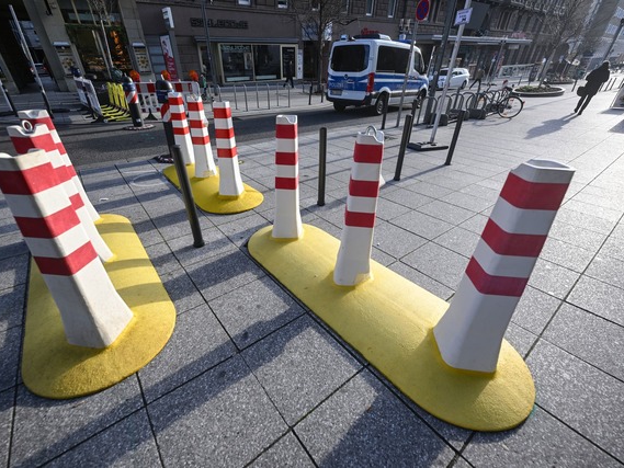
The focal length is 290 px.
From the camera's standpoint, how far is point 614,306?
278cm

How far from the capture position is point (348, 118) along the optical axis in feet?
41.4

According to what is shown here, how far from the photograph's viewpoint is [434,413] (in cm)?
181

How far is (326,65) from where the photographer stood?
93.8ft

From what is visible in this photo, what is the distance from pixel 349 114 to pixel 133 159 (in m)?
9.97

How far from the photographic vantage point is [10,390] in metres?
1.82

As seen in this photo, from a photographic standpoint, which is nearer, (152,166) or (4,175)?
(4,175)

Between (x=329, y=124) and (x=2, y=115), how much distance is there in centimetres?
1361

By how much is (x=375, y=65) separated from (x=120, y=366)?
13.3 m

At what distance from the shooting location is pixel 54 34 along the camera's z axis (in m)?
17.2

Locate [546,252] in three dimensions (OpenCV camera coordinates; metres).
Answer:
(2.72, 0.22, 3.53)

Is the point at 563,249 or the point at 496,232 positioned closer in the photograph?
the point at 496,232

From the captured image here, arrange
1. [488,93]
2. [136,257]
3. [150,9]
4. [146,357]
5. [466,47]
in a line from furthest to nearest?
[466,47]
[150,9]
[488,93]
[136,257]
[146,357]

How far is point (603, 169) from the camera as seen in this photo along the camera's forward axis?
21.2 feet

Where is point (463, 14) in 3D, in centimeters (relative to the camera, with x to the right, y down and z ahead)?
(327, -477, 648)

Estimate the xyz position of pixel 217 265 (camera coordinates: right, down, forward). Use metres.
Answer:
(-1.04, 0.35, 3.11)

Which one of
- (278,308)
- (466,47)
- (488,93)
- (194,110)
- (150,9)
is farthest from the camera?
(466,47)

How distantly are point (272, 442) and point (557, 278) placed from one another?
3.20 meters

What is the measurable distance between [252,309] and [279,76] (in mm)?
27850

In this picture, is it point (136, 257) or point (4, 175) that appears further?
point (136, 257)

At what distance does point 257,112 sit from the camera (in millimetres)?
13768

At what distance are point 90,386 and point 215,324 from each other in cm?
89

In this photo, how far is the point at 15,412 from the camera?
1.71m
